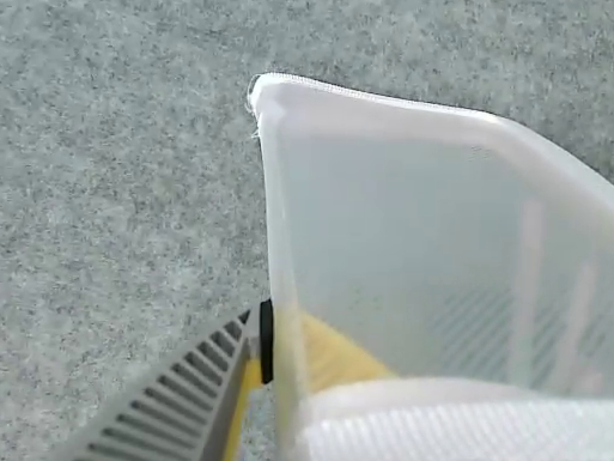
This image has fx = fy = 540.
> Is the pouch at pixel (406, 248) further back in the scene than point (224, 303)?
No
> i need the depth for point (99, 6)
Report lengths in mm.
About 275 mm
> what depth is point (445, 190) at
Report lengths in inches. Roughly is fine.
About 8 in
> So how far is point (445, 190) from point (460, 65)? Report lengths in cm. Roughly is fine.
About 11 cm
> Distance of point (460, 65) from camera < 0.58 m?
Yes
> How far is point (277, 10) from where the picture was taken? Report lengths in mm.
About 285 mm
